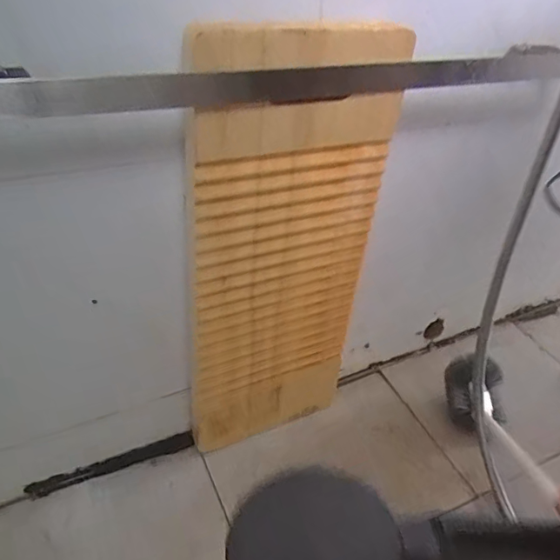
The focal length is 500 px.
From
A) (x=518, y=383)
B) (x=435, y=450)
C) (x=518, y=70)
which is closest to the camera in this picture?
(x=518, y=70)

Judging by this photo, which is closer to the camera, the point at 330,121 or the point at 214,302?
the point at 330,121

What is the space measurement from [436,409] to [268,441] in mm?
264

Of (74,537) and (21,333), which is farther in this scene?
(74,537)

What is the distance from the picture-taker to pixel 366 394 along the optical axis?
74.1 cm

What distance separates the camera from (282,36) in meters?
0.371

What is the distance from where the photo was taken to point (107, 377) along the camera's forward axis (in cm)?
53.4

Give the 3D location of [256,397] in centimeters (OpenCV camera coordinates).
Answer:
(-2.8, 14.5, 61.4)

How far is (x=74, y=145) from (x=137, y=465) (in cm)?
42.0

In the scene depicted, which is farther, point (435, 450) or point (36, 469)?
point (435, 450)

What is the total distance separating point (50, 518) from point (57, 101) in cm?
46.9

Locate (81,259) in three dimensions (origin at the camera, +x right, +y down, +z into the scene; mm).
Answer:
(-177, -18, 445)

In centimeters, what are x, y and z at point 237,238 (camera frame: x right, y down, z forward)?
(-4.0, -3.9, 46.8)

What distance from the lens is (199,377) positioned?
1.831 ft

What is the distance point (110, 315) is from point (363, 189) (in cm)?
28.3

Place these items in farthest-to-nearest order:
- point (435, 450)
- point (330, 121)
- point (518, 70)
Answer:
point (435, 450) → point (518, 70) → point (330, 121)

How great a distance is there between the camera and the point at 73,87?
1.052 feet

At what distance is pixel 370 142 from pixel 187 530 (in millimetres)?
463

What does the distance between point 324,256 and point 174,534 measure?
353mm

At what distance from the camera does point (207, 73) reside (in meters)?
0.354

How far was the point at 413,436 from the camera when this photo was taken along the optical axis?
712 millimetres

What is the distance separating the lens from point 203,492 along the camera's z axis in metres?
0.593

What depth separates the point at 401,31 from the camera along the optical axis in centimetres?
42.0
